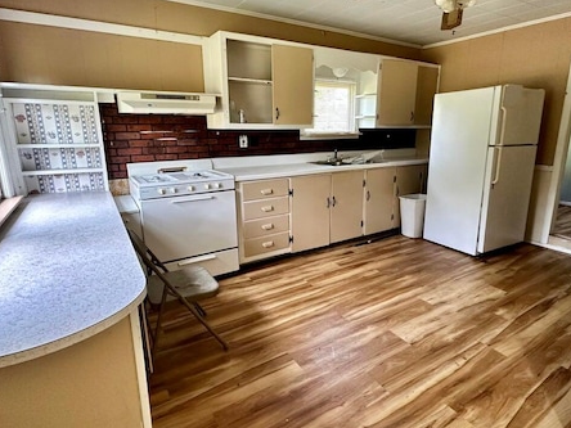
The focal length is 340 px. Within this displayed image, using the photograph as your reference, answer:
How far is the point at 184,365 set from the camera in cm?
202

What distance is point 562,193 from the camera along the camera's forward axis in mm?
5508

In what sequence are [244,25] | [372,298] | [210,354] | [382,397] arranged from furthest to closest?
[244,25] → [372,298] → [210,354] → [382,397]

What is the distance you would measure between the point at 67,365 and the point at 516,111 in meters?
3.80

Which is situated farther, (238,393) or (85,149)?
(85,149)

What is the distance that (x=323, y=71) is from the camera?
154 inches

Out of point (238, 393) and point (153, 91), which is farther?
point (153, 91)

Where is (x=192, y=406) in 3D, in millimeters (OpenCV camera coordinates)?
(-456, 951, 1736)

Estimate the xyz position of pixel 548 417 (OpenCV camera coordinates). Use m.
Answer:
(1.26, 0.97, 1.59)

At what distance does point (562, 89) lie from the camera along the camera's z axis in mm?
3303

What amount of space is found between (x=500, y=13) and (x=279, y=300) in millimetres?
3442

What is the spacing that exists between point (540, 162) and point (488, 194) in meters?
0.97

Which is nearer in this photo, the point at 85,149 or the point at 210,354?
the point at 210,354

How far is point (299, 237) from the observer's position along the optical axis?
3.49 metres

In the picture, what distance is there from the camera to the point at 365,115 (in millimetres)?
4098

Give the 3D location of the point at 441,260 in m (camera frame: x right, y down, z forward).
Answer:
(1.59, 0.46, 3.38)

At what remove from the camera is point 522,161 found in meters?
3.35

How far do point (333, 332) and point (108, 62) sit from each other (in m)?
2.77

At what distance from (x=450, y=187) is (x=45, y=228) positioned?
3.50m

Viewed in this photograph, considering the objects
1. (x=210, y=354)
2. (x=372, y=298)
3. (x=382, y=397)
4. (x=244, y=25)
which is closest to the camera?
(x=382, y=397)

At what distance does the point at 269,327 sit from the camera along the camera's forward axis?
2357mm

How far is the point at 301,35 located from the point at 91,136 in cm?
236

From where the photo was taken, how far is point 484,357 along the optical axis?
78.5 inches
